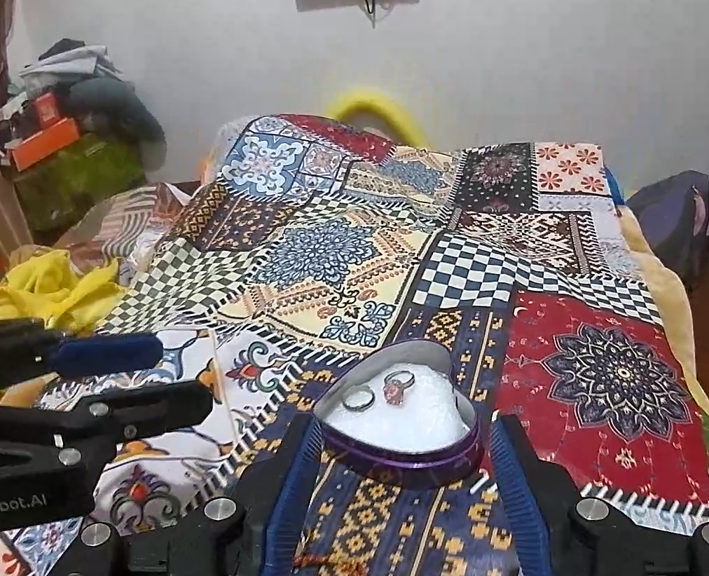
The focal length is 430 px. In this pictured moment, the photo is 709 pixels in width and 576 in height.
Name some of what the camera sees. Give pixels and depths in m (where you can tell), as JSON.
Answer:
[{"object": "plain silver ring", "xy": [359, 400]}, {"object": "purple heart-shaped tin", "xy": [415, 460], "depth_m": 0.218}, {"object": "pink stone", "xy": [394, 389], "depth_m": 0.277}]

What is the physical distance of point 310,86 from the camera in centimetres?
143.2

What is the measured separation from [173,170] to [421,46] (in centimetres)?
116.7

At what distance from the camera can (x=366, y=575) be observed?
188 mm

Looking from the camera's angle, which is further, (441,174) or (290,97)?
(290,97)

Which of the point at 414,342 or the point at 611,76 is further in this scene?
the point at 611,76

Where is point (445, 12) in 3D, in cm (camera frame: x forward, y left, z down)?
(116.7, -26.3, -88.9)

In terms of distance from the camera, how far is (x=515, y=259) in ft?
1.409

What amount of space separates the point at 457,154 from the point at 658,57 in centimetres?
94.7

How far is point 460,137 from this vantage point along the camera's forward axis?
1417 millimetres

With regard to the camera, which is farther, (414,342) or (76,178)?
(76,178)

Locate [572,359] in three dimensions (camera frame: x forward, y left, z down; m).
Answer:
(0.286, -0.159, 0.051)

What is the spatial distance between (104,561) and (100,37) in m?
2.092

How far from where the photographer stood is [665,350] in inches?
11.87

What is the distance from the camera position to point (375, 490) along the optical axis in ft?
0.773

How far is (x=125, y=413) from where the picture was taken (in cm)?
12.8

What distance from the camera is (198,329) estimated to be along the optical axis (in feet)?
1.226

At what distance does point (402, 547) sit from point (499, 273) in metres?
0.274
